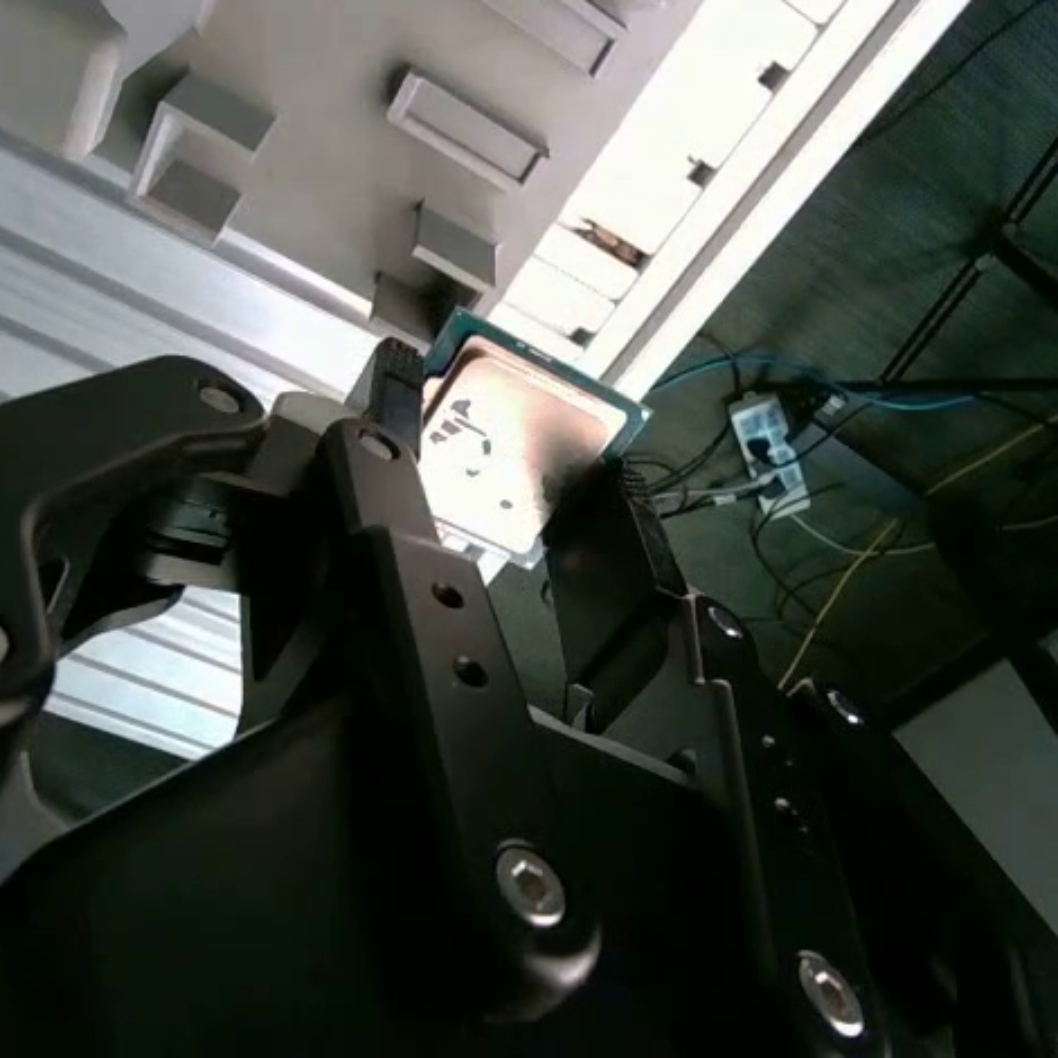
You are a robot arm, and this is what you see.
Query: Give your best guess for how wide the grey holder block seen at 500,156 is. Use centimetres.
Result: 1.9
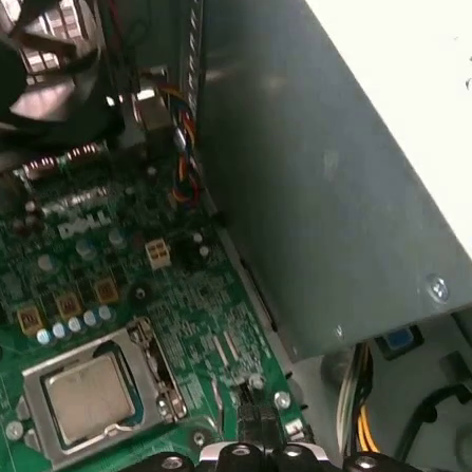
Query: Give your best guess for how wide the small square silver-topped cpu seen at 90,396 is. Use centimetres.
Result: 3.3
